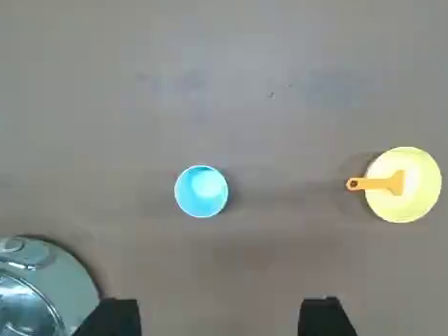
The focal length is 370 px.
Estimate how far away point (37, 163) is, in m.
0.610
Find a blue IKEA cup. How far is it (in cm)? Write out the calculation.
Location: (201, 189)
Opposite edges: (201, 165), (201, 217)
Size in pixels = 217 - 165 = 52 px
True size ≈ 8.3 cm
Depth = focal length × true size / size in pixels = 370 × 8.3 / 52 = 59.1 cm
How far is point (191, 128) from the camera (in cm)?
59.9
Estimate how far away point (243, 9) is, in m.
0.567
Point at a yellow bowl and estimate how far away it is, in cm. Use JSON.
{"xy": [408, 207], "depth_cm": 60.8}
